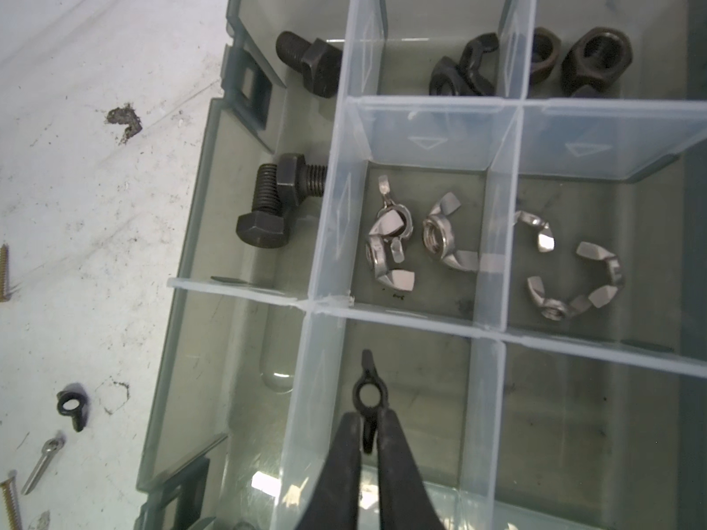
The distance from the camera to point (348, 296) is 153 mm.
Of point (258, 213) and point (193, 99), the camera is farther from point (193, 99).
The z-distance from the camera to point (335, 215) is 115 mm.
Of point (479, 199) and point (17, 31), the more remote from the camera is point (17, 31).
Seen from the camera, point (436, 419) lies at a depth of 145 mm.
